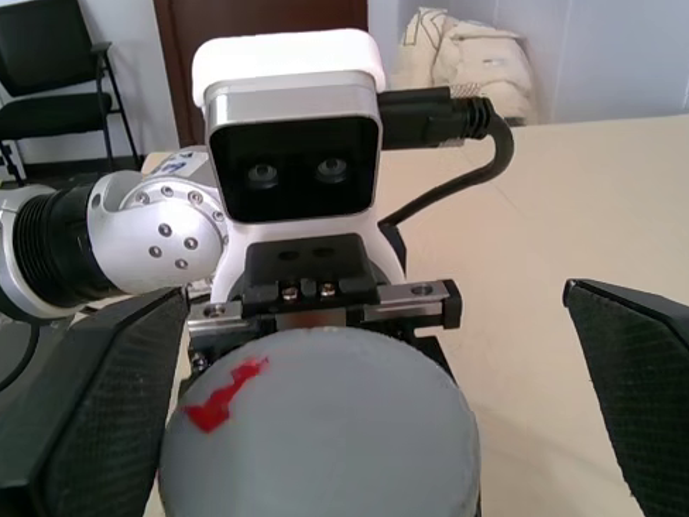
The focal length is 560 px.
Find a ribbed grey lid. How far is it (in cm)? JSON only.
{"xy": [335, 482], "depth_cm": 7.3}
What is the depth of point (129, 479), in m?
0.071
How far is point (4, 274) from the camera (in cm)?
24.5
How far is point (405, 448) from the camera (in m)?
0.077
